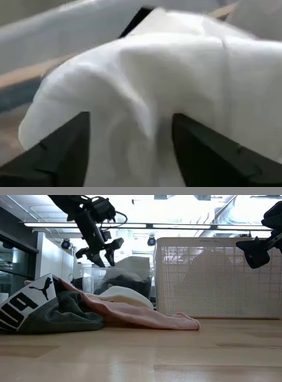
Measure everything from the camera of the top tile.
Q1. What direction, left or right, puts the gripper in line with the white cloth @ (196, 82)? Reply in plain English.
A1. My answer: right.

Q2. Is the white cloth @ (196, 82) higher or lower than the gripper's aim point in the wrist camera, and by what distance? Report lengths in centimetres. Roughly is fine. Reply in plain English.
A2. It's 2 cm up.

